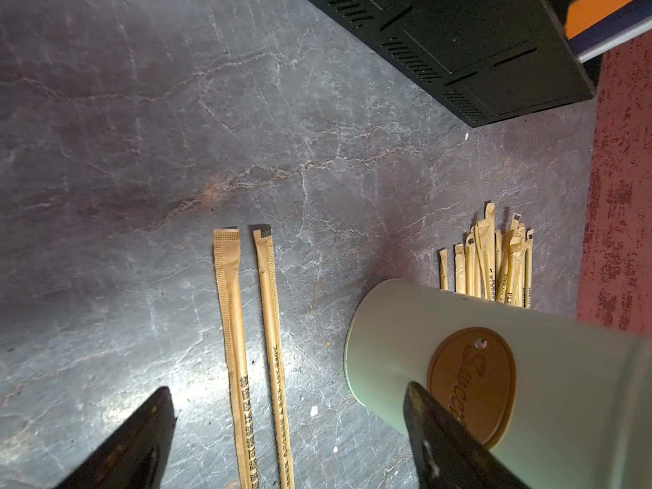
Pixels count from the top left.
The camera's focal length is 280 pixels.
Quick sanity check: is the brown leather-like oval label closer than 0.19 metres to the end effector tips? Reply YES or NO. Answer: YES
